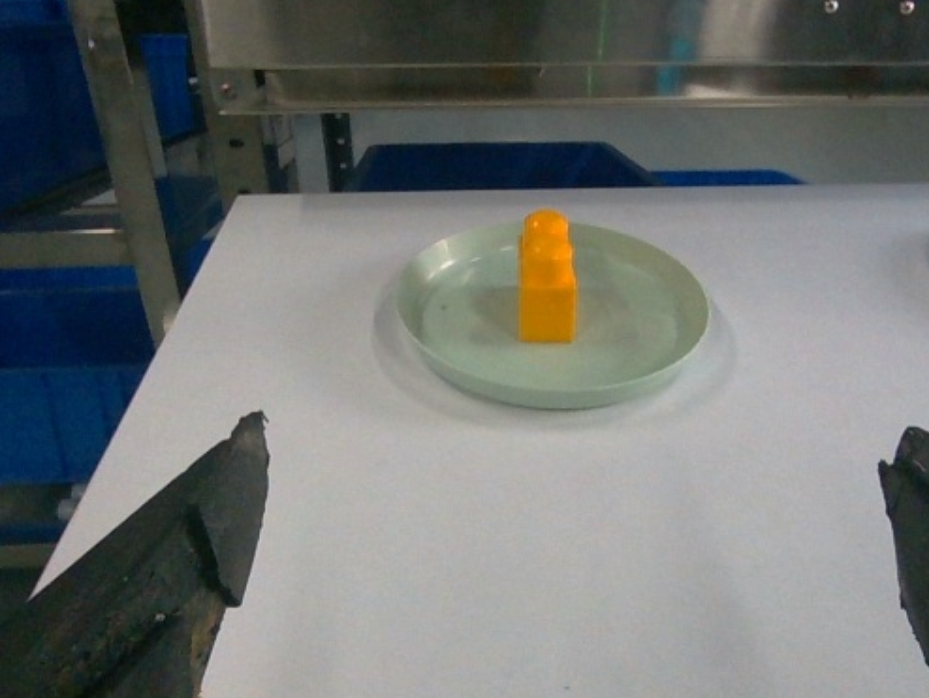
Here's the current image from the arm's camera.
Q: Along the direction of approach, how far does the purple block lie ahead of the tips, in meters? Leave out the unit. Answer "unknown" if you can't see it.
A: unknown
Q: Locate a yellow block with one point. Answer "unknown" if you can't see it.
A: [544, 279]
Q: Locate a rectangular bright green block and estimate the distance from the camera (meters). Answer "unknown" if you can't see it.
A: unknown
